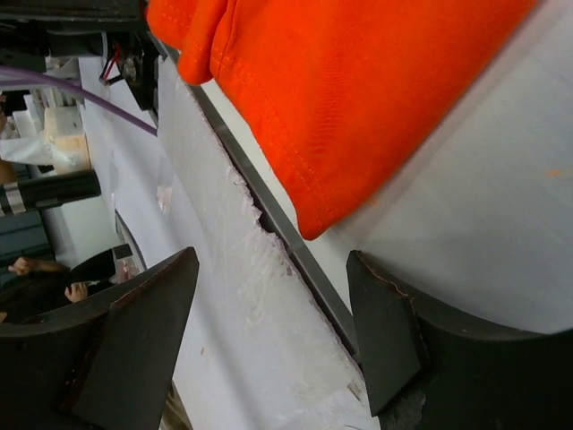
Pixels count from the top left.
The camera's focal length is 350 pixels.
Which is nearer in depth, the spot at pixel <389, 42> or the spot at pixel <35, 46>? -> The spot at pixel <389, 42>
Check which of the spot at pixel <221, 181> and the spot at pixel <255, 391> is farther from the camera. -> The spot at pixel <255, 391>
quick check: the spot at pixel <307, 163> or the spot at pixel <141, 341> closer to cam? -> The spot at pixel <141, 341>
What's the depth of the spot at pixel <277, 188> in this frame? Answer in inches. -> 7.3 inches
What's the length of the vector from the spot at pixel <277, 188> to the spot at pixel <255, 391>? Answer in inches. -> 8.7 inches
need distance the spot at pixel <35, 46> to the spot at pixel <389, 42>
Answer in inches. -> 12.7 inches
